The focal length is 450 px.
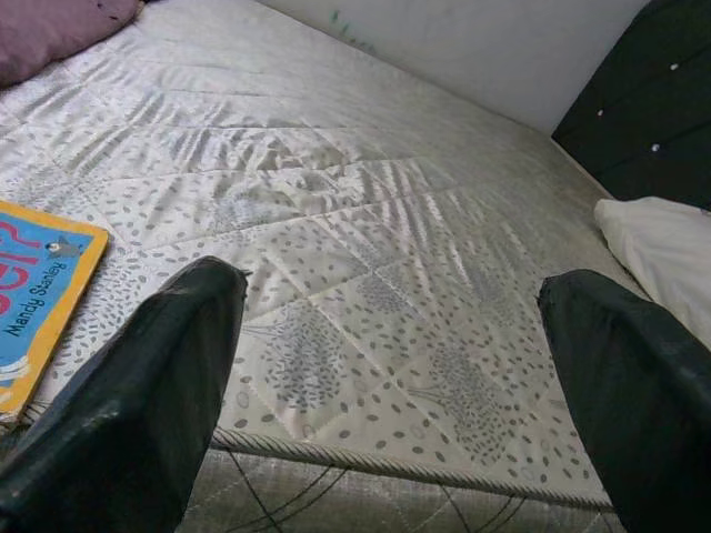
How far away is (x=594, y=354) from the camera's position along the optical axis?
0.263ft

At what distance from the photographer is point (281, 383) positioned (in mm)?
305

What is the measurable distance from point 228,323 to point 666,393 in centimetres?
7.2

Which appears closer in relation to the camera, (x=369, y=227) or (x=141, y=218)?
(x=141, y=218)

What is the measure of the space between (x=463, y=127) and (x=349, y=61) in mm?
343

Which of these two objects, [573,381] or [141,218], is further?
[141,218]

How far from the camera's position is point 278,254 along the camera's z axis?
414mm

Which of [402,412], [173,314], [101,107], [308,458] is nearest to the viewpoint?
[173,314]

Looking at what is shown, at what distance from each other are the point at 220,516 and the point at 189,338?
9.44 inches

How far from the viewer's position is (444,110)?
1212 mm

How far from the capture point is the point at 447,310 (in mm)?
460

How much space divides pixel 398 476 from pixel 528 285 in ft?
1.218

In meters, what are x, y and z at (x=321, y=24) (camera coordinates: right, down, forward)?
(-0.109, -0.701, 1.320)

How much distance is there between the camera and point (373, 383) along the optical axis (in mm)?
341

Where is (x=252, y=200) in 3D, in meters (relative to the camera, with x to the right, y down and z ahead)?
(-0.110, -0.064, 0.466)

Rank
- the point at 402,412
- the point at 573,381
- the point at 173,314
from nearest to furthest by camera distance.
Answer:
the point at 173,314, the point at 573,381, the point at 402,412

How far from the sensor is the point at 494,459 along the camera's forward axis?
1.097 feet

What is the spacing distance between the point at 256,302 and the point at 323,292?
0.218ft

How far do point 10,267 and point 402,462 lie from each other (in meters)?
0.279

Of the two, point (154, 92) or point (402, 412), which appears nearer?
point (402, 412)

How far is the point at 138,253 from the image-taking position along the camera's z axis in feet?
1.123

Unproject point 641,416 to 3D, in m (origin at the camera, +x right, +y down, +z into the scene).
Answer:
(0.043, 0.023, 0.068)

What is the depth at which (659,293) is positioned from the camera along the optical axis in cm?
75.5
